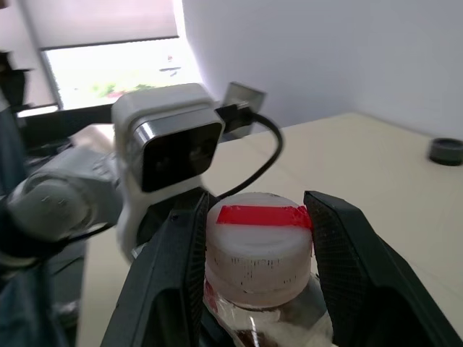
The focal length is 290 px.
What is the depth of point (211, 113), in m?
0.14
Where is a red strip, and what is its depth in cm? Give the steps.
Pixel: (269, 216)
Edge pixels: (220, 212), (309, 217)
Span in pixels = sqrt((309 - 220)^2 + (217 - 212)^2) = 89 px
Real span: about 3.0 cm
Distance from the camera = focal length * real span / span in pixels = 290 * 3.0 / 89 = 9.8 cm
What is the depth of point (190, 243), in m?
0.07
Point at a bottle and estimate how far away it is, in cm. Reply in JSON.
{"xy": [262, 293], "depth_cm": 9.3}
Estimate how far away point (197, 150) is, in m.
0.15
